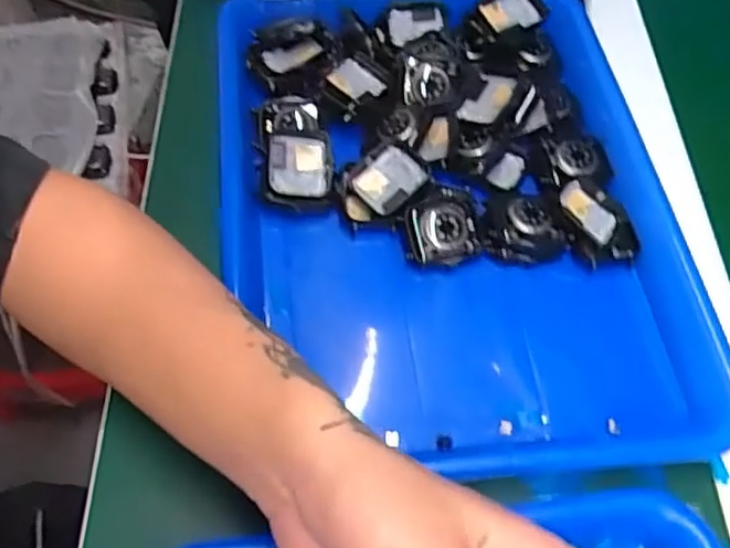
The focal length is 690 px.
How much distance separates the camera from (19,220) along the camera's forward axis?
0.309 metres

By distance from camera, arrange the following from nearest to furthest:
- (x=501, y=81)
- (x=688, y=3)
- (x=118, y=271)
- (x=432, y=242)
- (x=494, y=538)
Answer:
(x=494, y=538)
(x=118, y=271)
(x=432, y=242)
(x=501, y=81)
(x=688, y=3)

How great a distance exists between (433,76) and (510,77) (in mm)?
47

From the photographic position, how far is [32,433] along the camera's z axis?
39.70 inches

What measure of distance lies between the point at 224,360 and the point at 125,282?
6.7cm

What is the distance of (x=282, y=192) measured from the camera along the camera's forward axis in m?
0.391

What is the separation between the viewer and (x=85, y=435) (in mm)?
1022

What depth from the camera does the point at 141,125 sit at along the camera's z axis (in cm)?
86.7

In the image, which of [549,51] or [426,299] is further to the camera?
[549,51]

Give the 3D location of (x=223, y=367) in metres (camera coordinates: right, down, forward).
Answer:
(-0.055, 0.036, 0.266)

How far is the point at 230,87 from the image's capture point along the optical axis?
1.428 ft

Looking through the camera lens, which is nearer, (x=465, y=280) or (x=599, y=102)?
(x=465, y=280)

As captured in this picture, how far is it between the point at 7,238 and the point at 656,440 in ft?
1.029

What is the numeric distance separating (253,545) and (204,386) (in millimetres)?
74

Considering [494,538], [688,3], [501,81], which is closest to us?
[494,538]

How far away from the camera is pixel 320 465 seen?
0.753 ft

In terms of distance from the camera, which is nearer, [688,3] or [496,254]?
[496,254]

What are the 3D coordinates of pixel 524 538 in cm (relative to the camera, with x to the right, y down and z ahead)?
(5.1, 8.4, 22.1)

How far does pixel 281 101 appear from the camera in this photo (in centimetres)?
41.5

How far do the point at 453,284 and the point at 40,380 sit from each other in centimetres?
68.6

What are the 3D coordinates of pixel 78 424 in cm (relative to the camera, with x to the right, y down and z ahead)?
(-43.2, 22.8, 102.2)

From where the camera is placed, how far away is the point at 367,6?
0.471 metres

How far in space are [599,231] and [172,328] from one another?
248mm
